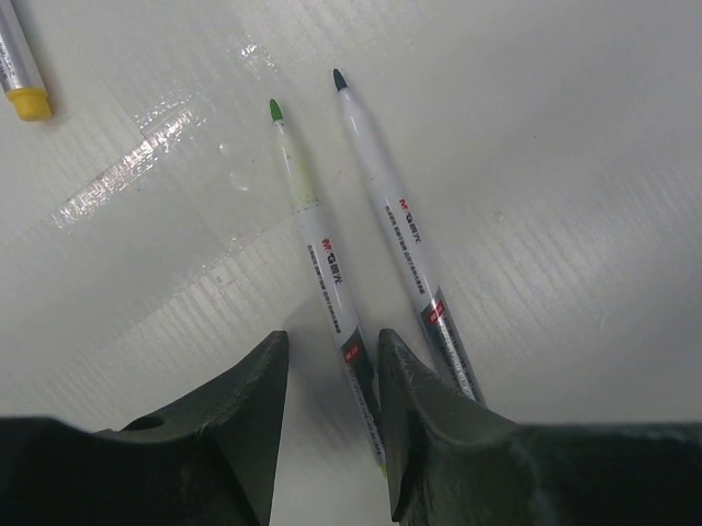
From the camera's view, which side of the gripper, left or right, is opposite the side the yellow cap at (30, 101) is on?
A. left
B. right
B

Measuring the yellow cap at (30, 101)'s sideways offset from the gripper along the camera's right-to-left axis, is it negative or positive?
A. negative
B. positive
B

